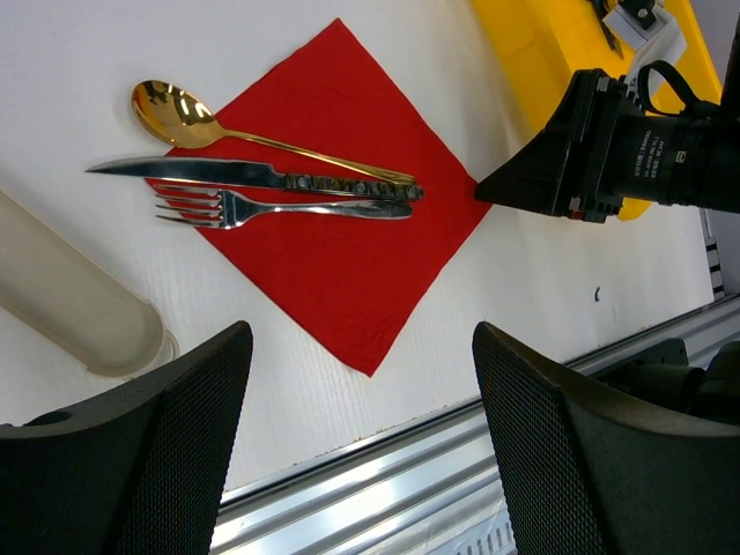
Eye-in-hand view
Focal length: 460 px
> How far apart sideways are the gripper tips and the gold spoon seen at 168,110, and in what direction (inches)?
left: 4.6 in
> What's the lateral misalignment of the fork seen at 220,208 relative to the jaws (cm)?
left: 9.4 cm
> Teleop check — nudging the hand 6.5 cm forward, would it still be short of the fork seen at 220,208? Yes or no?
yes
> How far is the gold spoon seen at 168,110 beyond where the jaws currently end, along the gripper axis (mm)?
170 mm
